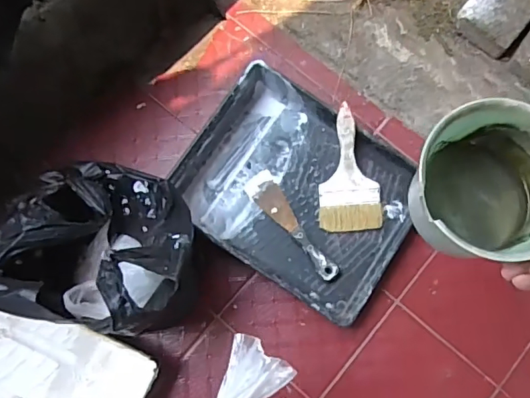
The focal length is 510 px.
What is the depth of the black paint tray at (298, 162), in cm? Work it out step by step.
Opposite edges: (202, 130), (392, 260)
Actual size ≈ 36.8 cm
Size in the image = sqrt((392 - 202)^2 + (260 - 130)^2) = 230 px
Distance from the camera = focal length * actual size / size in the image = 510 * 36.8 / 230 = 81.6 cm
